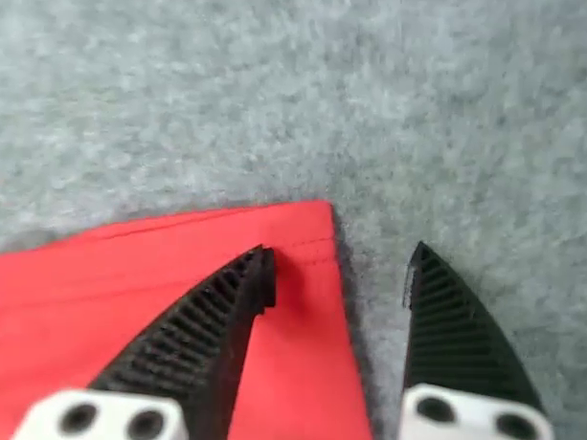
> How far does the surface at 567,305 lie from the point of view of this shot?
0.124 m
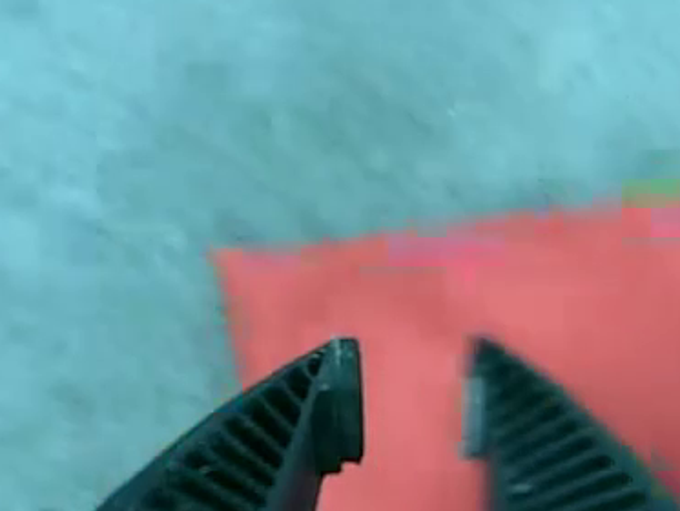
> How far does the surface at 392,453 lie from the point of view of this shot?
0.210 m
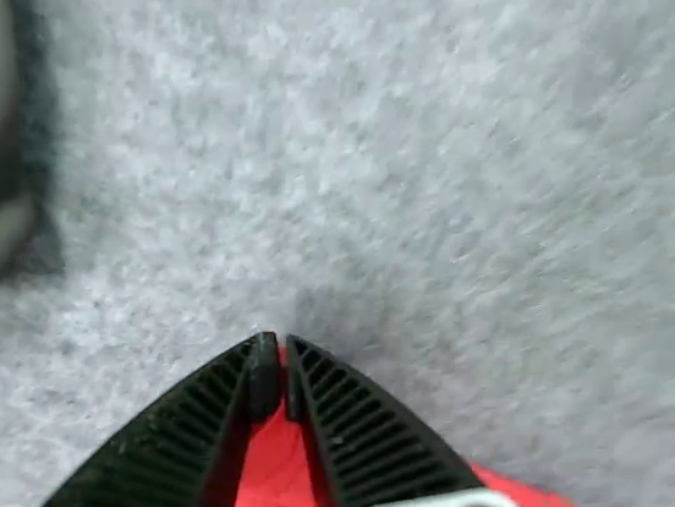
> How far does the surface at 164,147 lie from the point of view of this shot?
0.117 m
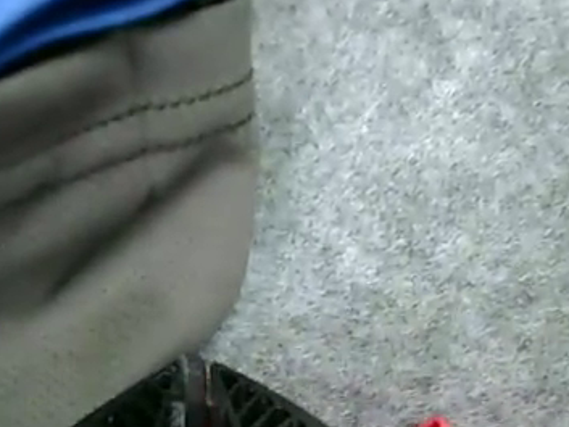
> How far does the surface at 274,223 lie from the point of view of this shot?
0.143 m
